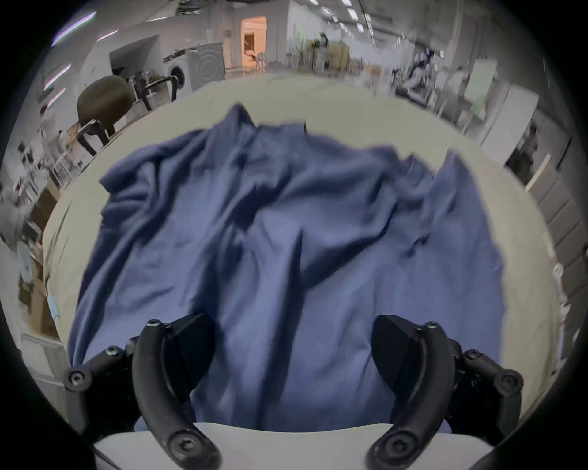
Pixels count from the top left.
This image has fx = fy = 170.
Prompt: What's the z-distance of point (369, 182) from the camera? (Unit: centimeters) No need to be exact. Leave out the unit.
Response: 18

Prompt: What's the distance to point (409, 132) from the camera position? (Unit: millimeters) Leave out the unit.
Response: 297

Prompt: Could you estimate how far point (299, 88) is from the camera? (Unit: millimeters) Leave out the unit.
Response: 415

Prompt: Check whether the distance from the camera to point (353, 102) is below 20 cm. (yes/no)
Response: no

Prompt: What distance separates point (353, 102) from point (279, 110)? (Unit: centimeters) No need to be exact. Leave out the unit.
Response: 24

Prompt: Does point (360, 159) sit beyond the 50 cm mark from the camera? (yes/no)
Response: no

